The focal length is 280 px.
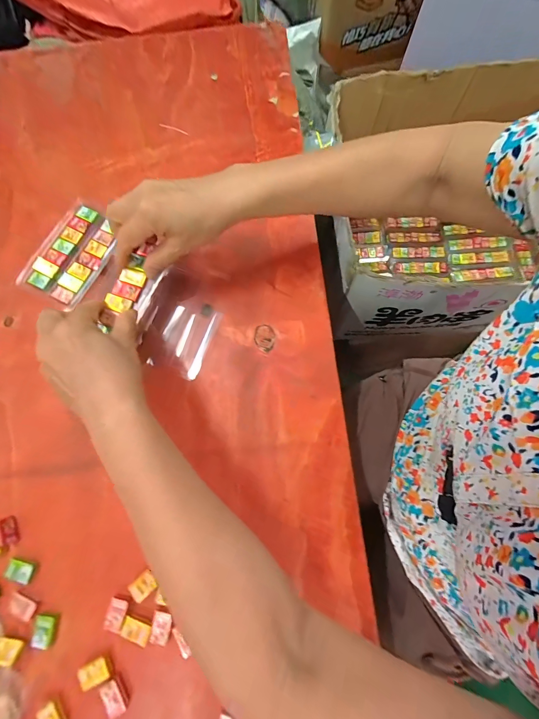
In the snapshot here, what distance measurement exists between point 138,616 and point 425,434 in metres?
0.34

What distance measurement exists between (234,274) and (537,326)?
283mm

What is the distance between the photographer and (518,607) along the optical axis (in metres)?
0.17

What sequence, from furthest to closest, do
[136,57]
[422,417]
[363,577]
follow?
[136,57] → [422,417] → [363,577]

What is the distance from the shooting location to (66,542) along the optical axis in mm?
292

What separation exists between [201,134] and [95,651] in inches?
23.43

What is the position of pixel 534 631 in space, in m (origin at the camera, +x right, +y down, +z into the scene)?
(0.141, 0.145, 0.152)

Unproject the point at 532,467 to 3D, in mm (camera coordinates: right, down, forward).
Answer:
(171, 71, 186)

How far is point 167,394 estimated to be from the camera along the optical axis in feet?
1.04

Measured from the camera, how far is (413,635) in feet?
1.02

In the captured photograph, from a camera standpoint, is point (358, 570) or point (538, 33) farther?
point (538, 33)

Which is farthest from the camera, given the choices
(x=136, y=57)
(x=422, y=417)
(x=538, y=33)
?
(x=538, y=33)

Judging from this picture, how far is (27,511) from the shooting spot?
0.966 feet

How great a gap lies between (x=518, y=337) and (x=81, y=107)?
594 mm

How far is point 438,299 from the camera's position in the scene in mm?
438

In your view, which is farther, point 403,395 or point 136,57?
point 136,57

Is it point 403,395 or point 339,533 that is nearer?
point 339,533

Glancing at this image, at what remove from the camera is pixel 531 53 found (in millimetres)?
590

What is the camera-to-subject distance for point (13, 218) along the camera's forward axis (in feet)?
1.24

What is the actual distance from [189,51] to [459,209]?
45.5 centimetres

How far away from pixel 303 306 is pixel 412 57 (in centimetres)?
72.6

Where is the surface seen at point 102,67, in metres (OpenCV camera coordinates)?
(-0.246, -0.429, 0.419)

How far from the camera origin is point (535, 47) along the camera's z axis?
577 mm
